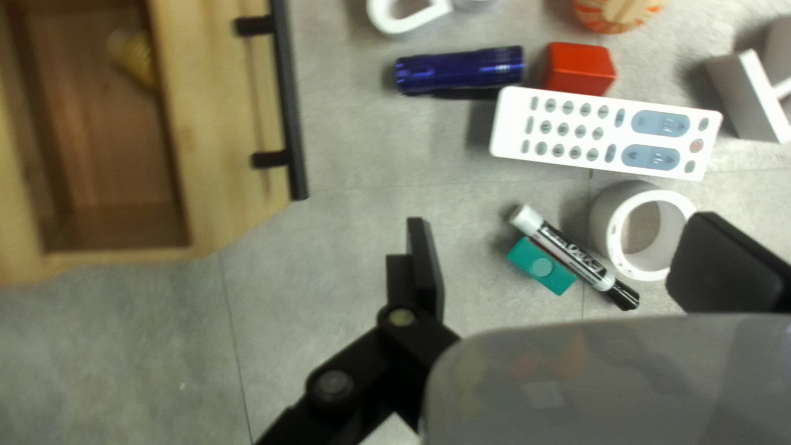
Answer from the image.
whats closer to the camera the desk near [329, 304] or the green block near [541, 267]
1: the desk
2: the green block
2

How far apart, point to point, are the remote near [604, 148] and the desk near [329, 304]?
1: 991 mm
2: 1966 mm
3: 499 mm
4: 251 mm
4

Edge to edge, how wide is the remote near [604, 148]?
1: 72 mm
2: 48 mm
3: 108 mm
2

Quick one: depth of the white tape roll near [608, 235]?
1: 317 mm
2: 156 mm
1

